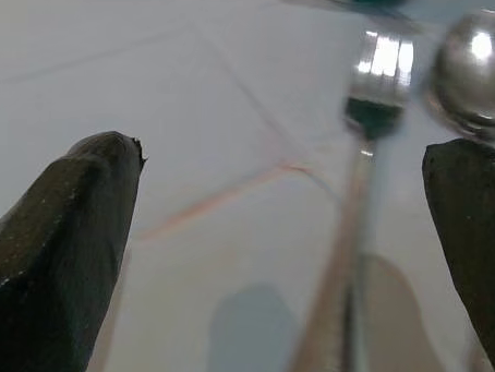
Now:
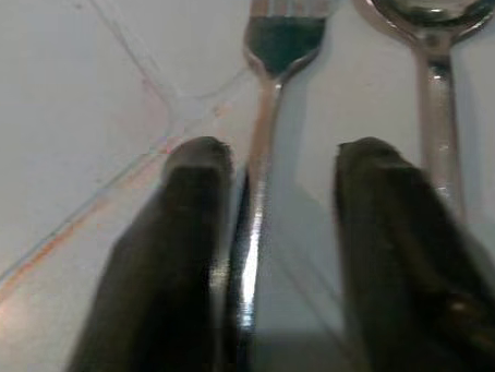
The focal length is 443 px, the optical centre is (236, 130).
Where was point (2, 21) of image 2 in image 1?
[162, 63]
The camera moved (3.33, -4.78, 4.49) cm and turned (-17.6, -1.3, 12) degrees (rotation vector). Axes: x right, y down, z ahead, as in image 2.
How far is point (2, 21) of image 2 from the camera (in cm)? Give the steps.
Match in image 1: (162, 63)
Lens distortion: small
Without the rotation = (162, 63) rotated by (17.6, 1.3, -12) degrees = (137, -68)
Shift in x = 137 - 2 = 135 px
Pixels from centre = 137 - 236 = -99 px
Depth = (focal length * move right - pixels from centre * move ahead) / shift = (443 * 3.33 - (-99) * 4.49) / 135 = (1475.19 - (-444.51)) / 135 = 1919.7 / 135 = 14.2 cm
